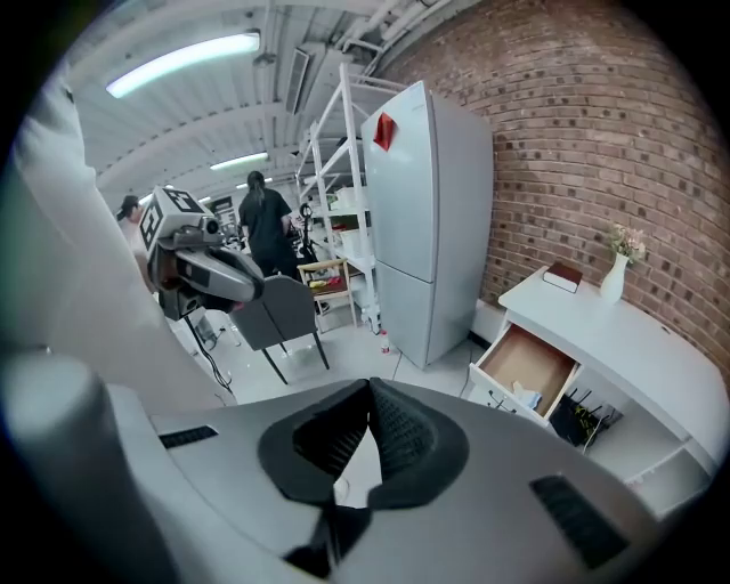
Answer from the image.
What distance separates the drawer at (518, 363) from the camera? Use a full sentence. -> The camera is separated from the drawer at (518, 363) by 570 mm.
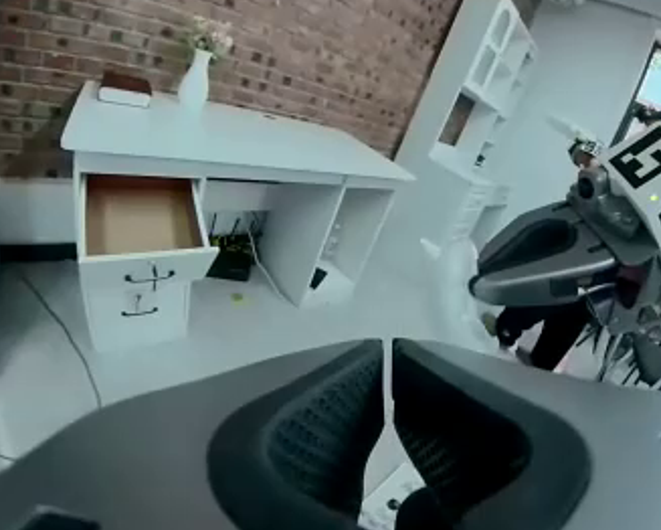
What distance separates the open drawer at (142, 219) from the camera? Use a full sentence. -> The camera is separated from the open drawer at (142, 219) by 906 mm.
